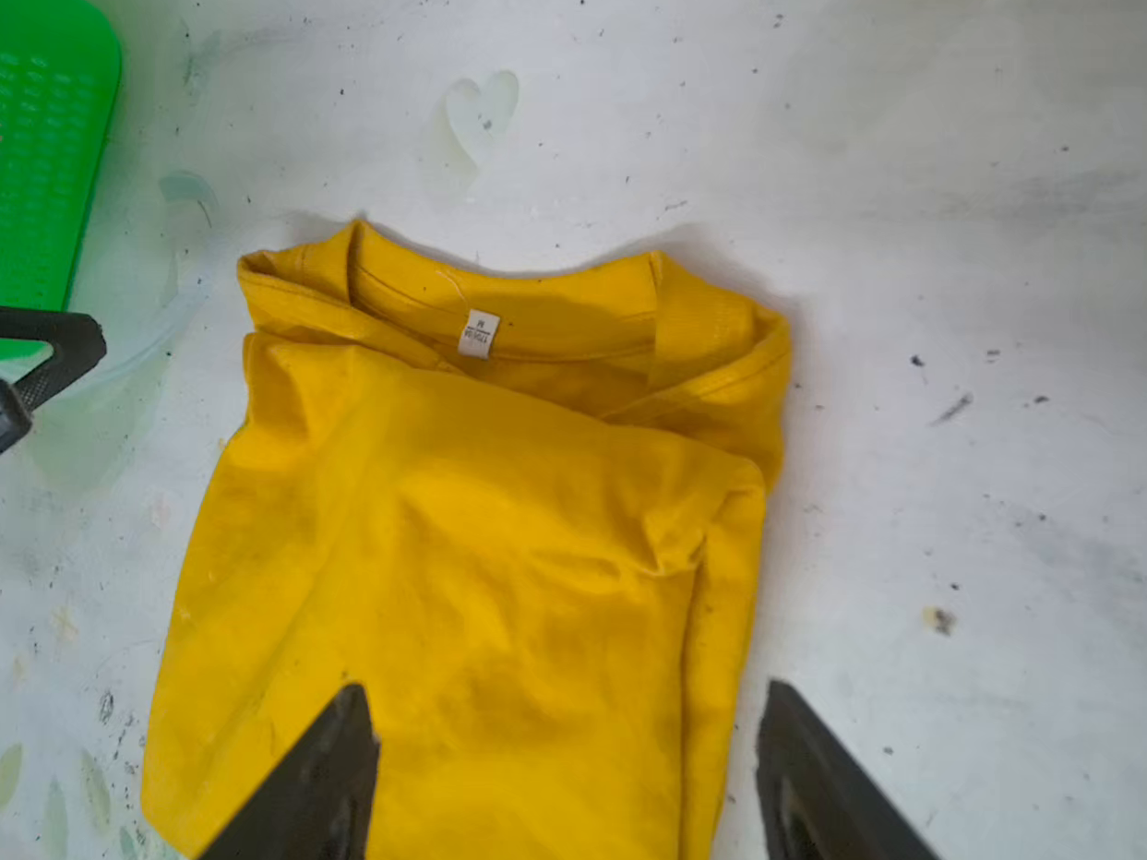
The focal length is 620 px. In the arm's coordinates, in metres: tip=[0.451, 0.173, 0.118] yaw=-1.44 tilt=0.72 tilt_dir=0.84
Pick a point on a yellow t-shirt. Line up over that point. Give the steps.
Yellow t-shirt: pixel (480, 532)
Going straight down, the gripper lands at: (711, 575)
Offset right in the picture ≈ -0.057 m
Offset up in the picture ≈ 0.011 m
Picture right, in the arm's axes = (cos(yaw), sin(yaw)) = (cos(-1.44), sin(-1.44)) = (0.130, -0.991)
Picture up, in the arm's axes = (-sin(yaw), cos(yaw)) = (0.991, 0.130)
Move = offset right × picture right + offset up × picture up = -0.057 × (0.130, -0.991) + 0.011 × (0.991, 0.130) = (0.003, 0.058) m
New position = tip + move = (0.451, 0.173) + (0.003, 0.058) = (0.454, 0.231) m
Distance to move = √(0.003² + 0.058²) = 0.058 m
Lined up already (within 0.02 m)? 0.058 ≥ 0.02, so no
